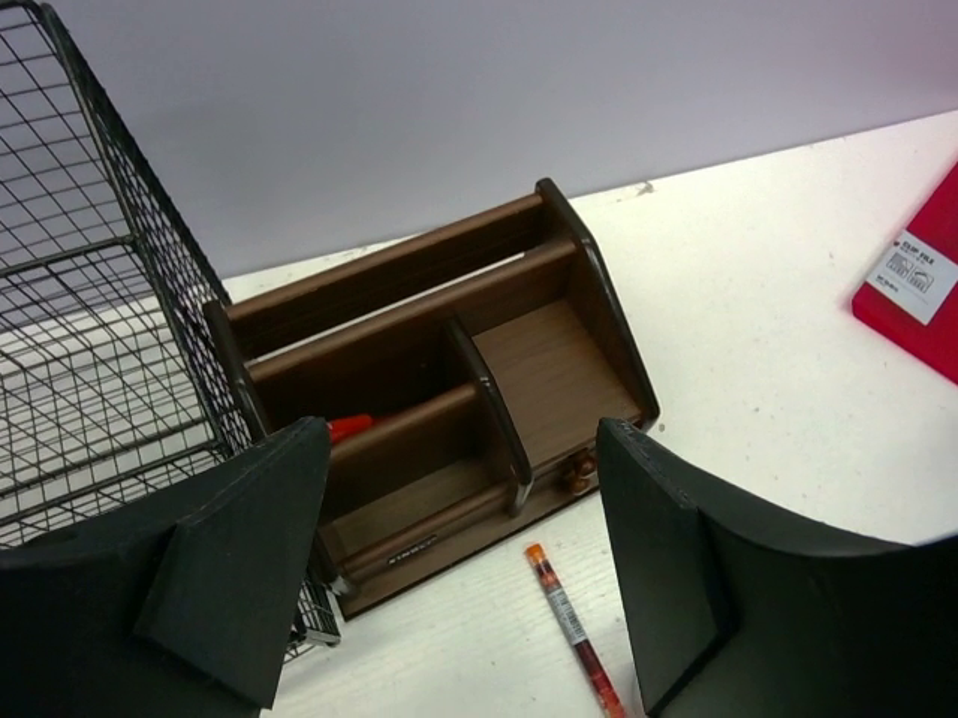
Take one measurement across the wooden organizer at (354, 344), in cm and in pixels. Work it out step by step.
Actual size ≈ 17.6 cm
Edge pixels: (386, 248), (502, 537)
Apparent size = √((502 - 386)² + (537 - 248)²) = 311 px
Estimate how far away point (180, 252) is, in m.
0.296
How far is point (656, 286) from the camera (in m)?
0.447
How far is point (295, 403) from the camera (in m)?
0.280
